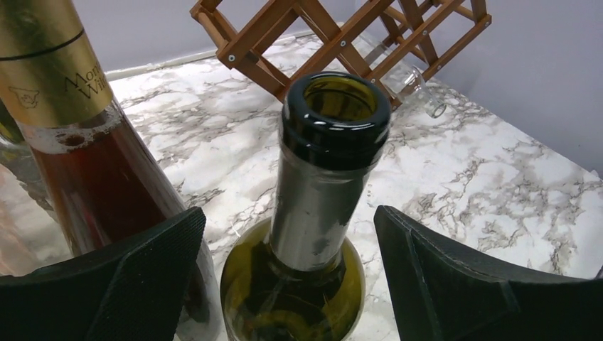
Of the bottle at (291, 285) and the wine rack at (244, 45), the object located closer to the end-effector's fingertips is the bottle.
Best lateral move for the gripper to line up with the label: left.
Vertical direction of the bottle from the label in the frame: down
